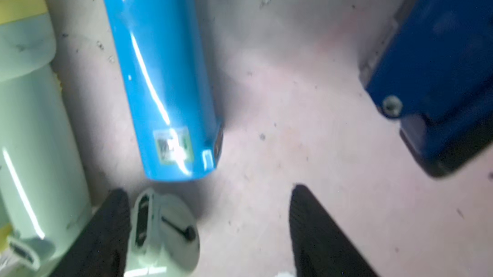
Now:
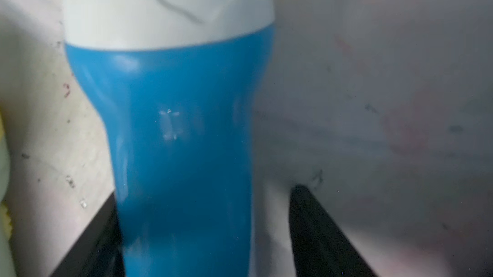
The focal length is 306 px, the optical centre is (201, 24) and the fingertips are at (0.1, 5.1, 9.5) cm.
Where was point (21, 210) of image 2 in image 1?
[66, 76]
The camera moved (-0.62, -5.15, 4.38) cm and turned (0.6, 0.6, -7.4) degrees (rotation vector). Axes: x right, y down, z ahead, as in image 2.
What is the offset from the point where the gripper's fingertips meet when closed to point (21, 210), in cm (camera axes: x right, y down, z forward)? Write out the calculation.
Match in image 1: (66, 76)
Lens distortion: small
Corrected for the turn = (66, 76) rotated by (-0.6, -0.6, 7.4) degrees = (56, 61)
Disparity in y = 61 - 210 = -149 px
Pixels from centre = 61 - 24 = 37 px
Depth = (focal length × move down - pixels from centre × move ahead) / disparity = (306 × (-5.15) - 37 × 4.38) / (-149) = (-1575.9 - 162.06) / (-149) = -1737.96 / (-149) = 11.7 cm
Right of the camera ≈ -6.9 cm
Down from the camera ≈ 6.6 cm
From the fingertips = (right, down, depth) - fingertips = (-6.9, 6.6, 11.7) - (0.1, 5.1, 9.5) = (-7.0, 1.5, 2.2) cm
Between the fingers? no
